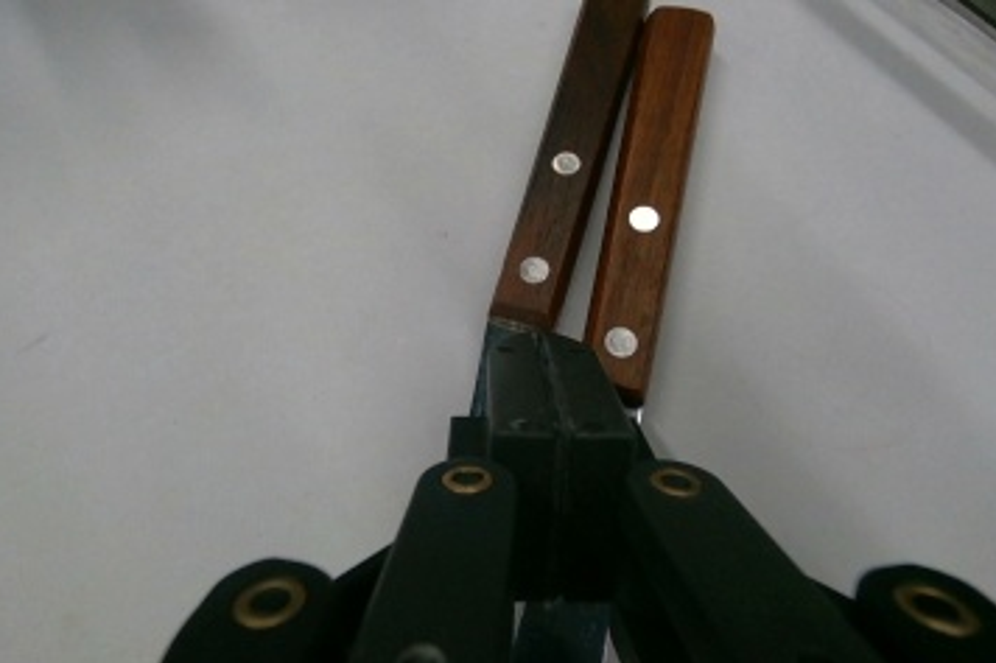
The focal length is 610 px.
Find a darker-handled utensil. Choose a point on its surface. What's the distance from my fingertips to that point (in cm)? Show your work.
Where the fingertips would meet: pixel (523, 371), depth ≈ 11.2 cm
Darker-handled utensil: pixel (569, 183), depth ≈ 12.6 cm
Forward = object depth - fingertip depth = 12.6 - 11.2 = 1.4 cm
Right of the fingertips ≈ 1.1 cm
Down from the fingertips ≈ -3.8 cm
Total distance = sqrt(forward^2 + right^2 + down^2) = sqrt(1.4^2 + 1.1^2 + (-3.8)^2) = 4.2 cm
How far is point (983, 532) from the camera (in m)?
0.104
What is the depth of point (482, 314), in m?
0.125
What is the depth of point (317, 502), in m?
0.111
